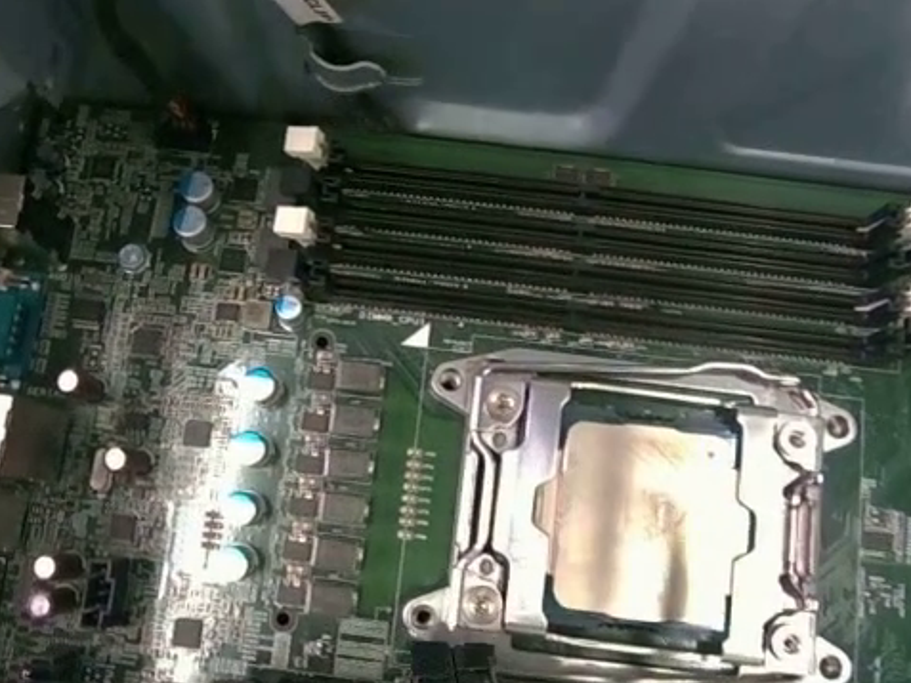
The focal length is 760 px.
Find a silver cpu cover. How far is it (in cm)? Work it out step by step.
Position in the image: (642, 510)
Opposite edges: (457, 519), (816, 533)
Size in pixels = √((816 - 457)² + (533 - 519)²) = 359 px
Real size ≈ 8.2 cm
Distance = focal length × real size / size in pixels = 760 × 8.2 / 359 = 17.4 cm
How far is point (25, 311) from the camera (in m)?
0.182
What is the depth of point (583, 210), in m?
0.189
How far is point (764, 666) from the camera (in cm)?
16.8
